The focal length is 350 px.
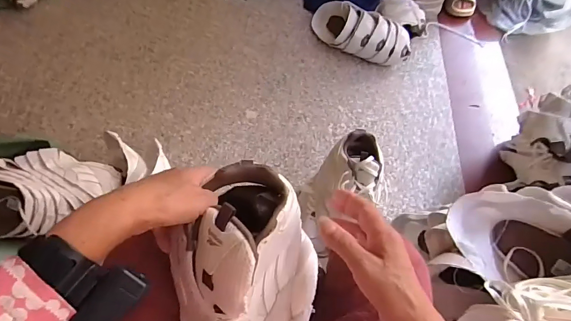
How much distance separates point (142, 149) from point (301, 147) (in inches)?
17.99

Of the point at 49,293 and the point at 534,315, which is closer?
the point at 49,293

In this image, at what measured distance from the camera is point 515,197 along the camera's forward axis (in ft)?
1.964

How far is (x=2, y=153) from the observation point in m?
0.820

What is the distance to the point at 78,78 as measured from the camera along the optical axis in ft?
3.595

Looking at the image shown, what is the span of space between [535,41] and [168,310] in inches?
61.70

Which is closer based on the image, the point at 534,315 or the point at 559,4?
the point at 534,315

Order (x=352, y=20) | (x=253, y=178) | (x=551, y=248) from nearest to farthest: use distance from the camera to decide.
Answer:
1. (x=253, y=178)
2. (x=551, y=248)
3. (x=352, y=20)

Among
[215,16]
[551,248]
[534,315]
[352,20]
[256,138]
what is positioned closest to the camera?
[534,315]

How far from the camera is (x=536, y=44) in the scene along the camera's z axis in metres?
1.356

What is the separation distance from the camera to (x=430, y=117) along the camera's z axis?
1145mm

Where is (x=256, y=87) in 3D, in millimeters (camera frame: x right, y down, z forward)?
(-99, -242, 1154)

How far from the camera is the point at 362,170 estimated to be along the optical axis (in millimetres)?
778

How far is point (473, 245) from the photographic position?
606 millimetres

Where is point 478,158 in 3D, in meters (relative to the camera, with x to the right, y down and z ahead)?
(0.613, -0.007, 1.152)

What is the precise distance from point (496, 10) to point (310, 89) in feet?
2.784

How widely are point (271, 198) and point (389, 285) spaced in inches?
6.14

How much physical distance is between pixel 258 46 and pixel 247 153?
0.446 m

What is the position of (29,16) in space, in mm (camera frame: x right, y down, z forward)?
(-929, -524, 1221)

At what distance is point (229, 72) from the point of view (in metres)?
1.184

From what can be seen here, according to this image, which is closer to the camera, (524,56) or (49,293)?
(49,293)

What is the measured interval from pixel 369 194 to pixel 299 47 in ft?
2.249

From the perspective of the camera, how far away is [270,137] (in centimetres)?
105.1
